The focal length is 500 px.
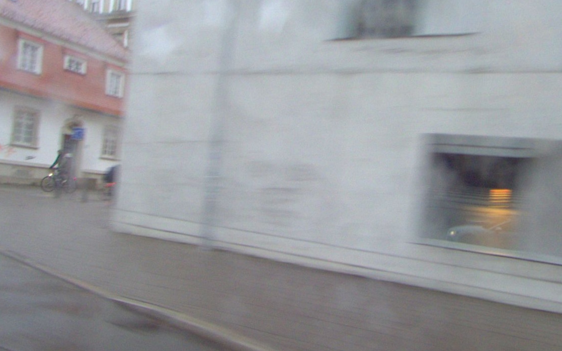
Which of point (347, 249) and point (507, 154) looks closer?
point (507, 154)

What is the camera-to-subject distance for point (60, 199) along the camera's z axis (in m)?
20.0

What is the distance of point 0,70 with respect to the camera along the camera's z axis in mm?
24546

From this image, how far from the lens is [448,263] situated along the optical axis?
855cm

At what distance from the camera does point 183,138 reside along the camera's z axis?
11.7m

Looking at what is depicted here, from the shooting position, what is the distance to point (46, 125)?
26.8m

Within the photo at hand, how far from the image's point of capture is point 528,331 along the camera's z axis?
25.2ft

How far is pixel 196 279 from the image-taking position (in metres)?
7.99

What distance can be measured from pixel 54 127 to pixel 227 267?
21.4 meters

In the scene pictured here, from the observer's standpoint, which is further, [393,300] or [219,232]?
[219,232]

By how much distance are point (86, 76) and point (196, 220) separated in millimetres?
20986

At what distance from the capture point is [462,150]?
9.01 m

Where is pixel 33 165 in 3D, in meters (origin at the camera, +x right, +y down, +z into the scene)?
(-12.67, -0.45, 26.07)

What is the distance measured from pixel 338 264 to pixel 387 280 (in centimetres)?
99

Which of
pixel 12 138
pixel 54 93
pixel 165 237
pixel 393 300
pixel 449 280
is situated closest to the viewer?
pixel 393 300

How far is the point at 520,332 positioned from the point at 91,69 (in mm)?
28188

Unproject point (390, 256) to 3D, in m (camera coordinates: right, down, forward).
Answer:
(2.03, 1.44, 9.07)

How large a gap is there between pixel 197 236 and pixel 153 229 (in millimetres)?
1319

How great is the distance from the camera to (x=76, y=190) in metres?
24.5

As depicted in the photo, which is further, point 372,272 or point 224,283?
point 372,272

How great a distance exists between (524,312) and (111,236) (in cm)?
893

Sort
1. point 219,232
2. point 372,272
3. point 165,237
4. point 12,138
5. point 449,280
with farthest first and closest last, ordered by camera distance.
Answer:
point 12,138 → point 165,237 → point 219,232 → point 372,272 → point 449,280

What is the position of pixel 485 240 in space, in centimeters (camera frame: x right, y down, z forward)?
(371, 113, 880)
